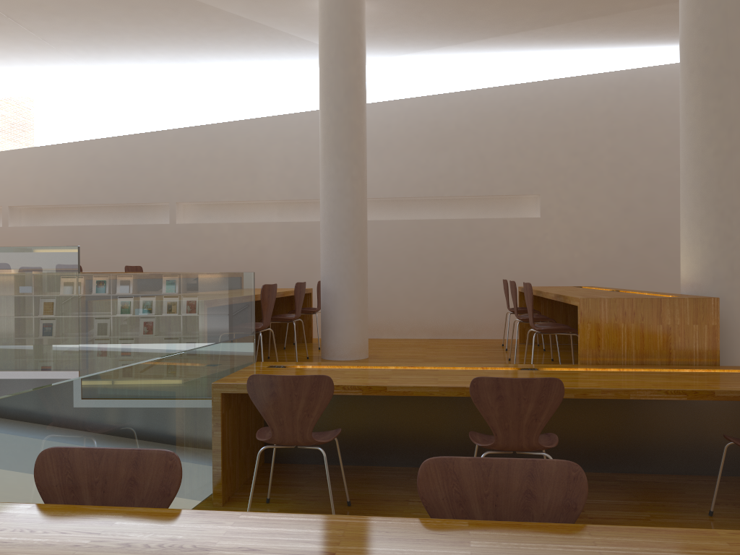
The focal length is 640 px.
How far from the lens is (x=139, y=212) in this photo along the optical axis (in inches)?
317

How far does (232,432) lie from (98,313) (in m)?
1.29

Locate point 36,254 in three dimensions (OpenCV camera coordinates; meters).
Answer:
(-2.05, -0.14, 3.94)

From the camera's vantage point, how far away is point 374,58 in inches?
290

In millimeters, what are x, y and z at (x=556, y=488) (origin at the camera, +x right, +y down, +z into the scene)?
(431, 486, 1478)

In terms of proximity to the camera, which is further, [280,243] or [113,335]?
[280,243]

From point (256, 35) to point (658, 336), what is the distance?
5.16m

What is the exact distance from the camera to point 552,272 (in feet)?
23.8

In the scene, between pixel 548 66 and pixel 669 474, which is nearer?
pixel 669 474

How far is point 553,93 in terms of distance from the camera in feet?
23.7

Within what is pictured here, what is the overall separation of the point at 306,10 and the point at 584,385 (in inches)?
184

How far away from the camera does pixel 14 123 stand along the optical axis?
26.7ft

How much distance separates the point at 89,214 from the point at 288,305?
307 cm

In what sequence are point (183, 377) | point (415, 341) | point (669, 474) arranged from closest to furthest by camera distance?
point (183, 377), point (669, 474), point (415, 341)

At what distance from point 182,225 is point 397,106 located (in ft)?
9.63

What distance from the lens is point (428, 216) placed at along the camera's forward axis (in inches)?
300

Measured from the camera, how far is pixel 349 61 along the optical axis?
221 inches

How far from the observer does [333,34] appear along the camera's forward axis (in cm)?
561

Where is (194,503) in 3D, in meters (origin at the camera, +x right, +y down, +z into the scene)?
(-0.85, 1.09, 3.10)

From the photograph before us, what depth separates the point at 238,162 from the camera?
25.2 feet

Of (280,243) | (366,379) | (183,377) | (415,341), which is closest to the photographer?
(183,377)

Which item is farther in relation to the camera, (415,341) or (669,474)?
(415,341)

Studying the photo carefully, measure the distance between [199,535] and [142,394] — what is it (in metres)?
1.48
